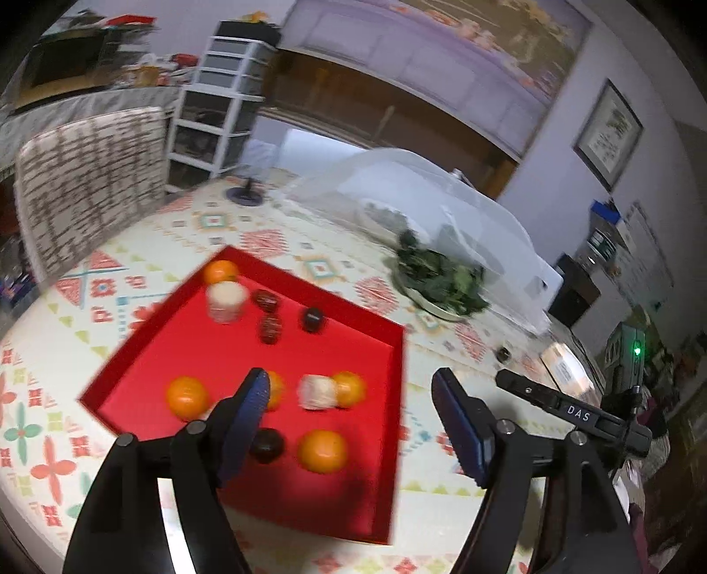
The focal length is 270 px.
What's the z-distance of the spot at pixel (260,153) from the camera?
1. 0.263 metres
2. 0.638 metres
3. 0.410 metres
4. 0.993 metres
3
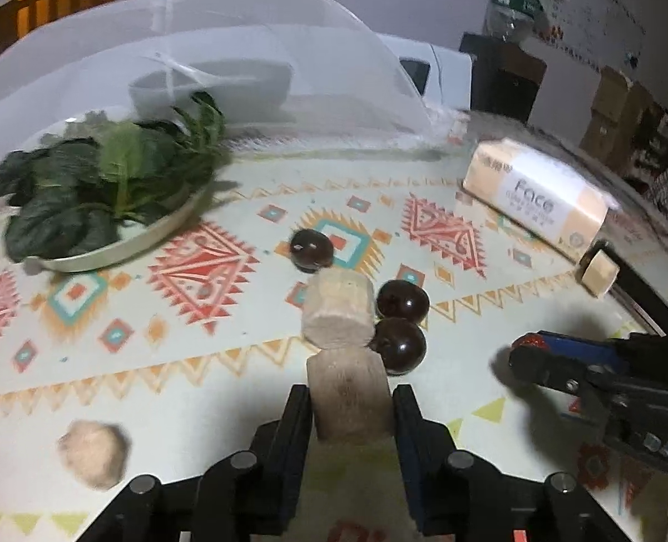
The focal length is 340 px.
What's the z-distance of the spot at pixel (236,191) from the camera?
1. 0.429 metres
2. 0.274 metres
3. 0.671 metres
2
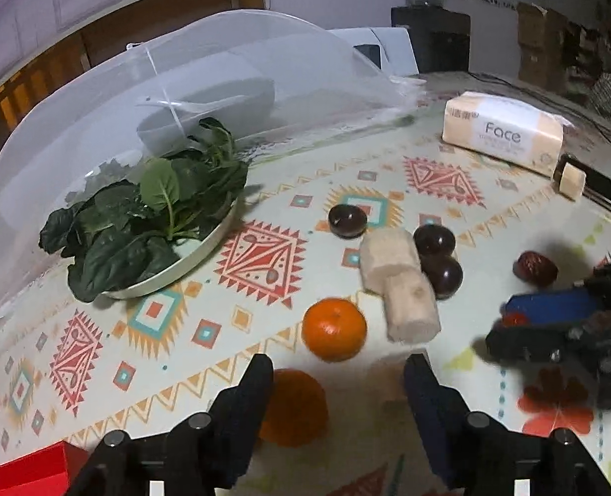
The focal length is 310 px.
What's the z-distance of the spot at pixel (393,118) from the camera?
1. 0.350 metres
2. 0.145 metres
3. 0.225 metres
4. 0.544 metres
1
